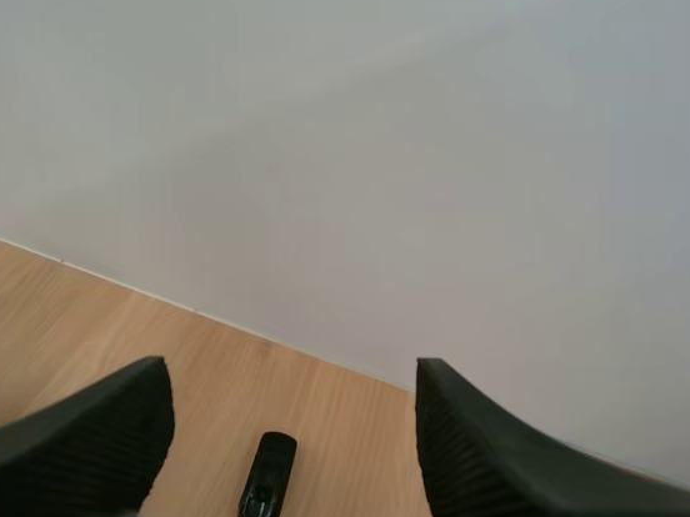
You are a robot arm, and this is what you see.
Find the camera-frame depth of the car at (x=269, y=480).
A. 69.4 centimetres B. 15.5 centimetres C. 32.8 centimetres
C. 32.8 centimetres
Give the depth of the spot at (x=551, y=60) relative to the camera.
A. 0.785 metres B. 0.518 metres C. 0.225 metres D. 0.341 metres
C. 0.225 metres
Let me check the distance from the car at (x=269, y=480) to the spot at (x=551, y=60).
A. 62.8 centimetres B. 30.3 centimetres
B. 30.3 centimetres
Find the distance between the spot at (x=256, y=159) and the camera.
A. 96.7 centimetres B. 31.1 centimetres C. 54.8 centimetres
B. 31.1 centimetres
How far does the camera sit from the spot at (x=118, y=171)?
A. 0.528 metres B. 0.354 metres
B. 0.354 metres
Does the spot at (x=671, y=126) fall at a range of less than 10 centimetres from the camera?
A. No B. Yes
A. No
